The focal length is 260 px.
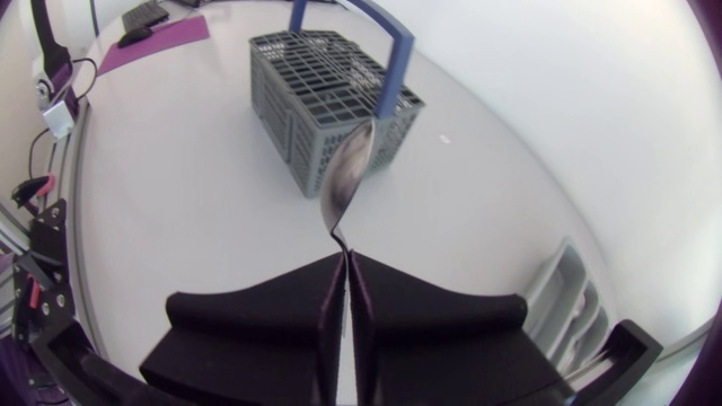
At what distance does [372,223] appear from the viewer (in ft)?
1.036

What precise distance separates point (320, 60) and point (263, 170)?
16.2 centimetres

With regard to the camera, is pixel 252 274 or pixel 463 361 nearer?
pixel 463 361

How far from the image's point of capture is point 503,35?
479 millimetres

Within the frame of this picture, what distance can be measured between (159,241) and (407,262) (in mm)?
298

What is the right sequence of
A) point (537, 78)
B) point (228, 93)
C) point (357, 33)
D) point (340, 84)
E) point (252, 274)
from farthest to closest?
1. point (357, 33)
2. point (537, 78)
3. point (228, 93)
4. point (340, 84)
5. point (252, 274)

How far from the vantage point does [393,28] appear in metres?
0.187

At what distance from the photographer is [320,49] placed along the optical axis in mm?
311

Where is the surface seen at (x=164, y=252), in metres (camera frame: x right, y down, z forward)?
(-0.211, 0.070, 0.229)

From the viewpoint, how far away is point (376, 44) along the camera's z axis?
65.1cm

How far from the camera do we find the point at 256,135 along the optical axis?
13.96 inches

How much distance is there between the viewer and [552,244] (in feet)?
1.225

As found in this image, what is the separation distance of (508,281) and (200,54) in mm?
748

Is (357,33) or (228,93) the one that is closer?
(228,93)

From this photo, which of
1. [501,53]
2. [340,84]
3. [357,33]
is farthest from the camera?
[357,33]

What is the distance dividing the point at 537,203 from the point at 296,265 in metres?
0.476

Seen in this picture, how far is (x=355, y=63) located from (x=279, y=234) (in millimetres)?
239

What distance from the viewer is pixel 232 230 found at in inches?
10.54

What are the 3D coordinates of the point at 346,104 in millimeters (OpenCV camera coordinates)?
(-4, -88, 253)

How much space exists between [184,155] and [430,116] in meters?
0.448

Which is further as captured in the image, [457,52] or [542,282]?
[457,52]

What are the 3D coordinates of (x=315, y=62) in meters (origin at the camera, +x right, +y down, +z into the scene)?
(-0.044, -0.160, 0.293)

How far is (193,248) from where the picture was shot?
0.796ft
